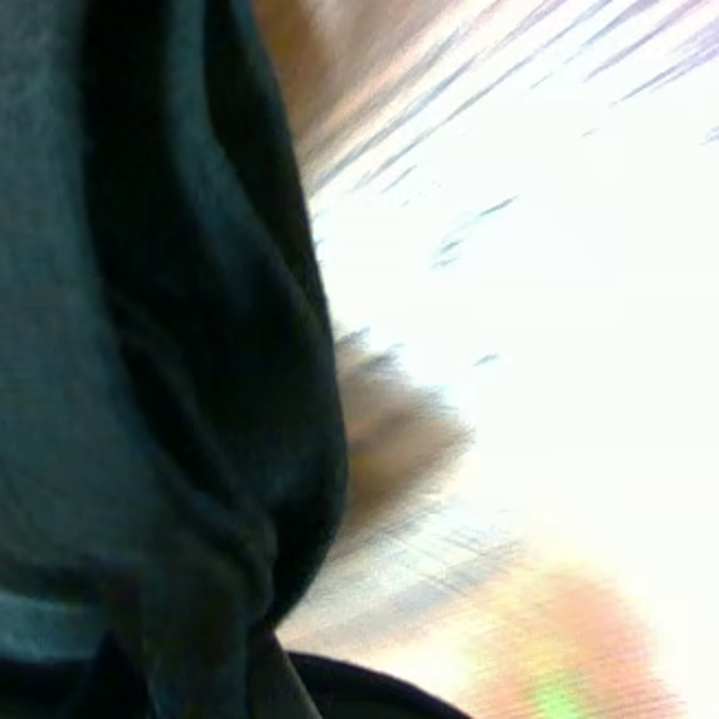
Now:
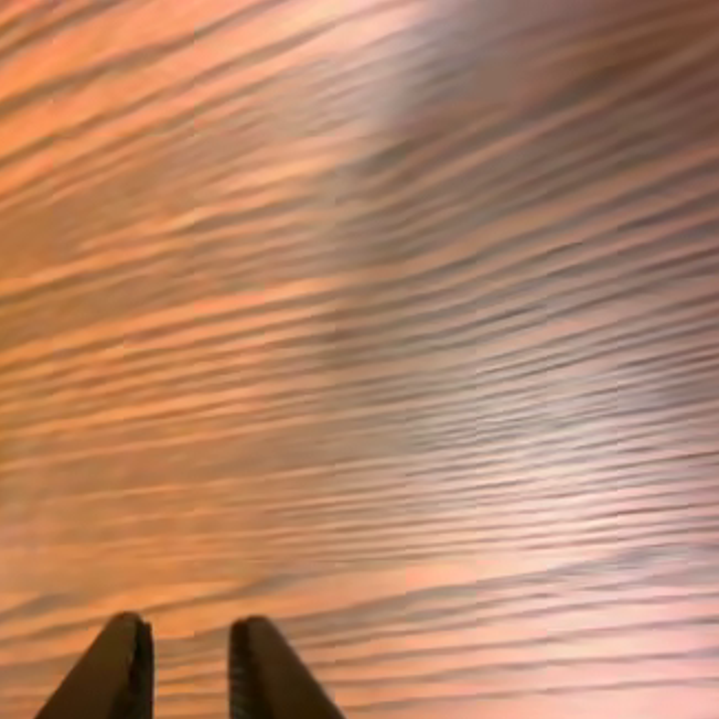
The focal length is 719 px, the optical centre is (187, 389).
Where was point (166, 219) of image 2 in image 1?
out of view
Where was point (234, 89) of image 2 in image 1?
out of view
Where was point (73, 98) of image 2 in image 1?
out of view
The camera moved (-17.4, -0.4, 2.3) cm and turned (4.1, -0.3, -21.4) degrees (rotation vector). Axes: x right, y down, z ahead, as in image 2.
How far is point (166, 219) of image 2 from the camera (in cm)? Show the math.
Match in image 1: out of view, so can't triangulate
Depth ~ 14.3 cm
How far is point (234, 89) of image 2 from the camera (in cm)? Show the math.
Match in image 1: out of view, so can't triangulate
Depth ~ 12.6 cm
